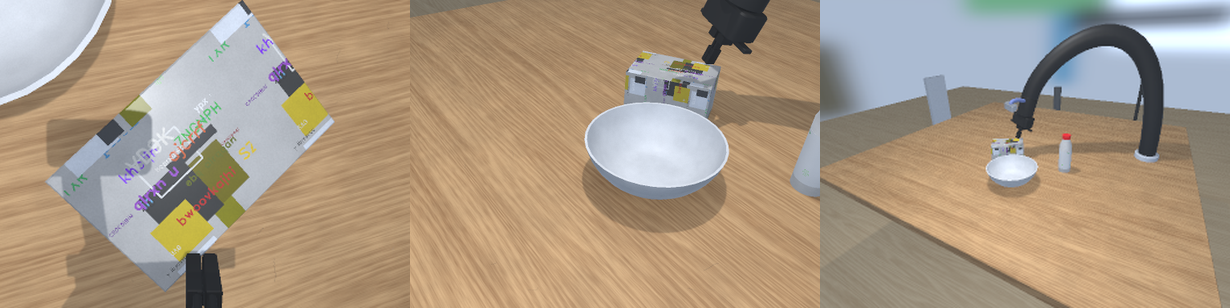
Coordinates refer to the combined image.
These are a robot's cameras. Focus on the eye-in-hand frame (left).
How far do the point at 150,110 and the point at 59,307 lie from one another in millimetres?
169

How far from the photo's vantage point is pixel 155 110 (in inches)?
5.50

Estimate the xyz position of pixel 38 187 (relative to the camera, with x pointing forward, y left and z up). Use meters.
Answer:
(0.197, 0.114, -0.023)

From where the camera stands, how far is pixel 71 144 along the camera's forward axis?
0.656 feet

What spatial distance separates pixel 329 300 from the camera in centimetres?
27.4

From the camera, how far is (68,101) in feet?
0.64

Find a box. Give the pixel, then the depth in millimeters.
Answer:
(194,148), 147 millimeters

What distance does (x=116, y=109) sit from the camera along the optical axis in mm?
206

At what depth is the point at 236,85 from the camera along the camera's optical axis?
0.489ft

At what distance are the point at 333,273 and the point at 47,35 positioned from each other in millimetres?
289

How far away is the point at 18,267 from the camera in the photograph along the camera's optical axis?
199 millimetres

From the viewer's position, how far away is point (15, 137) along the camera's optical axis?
190 mm

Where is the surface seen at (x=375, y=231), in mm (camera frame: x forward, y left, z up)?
(280, -150, -68)
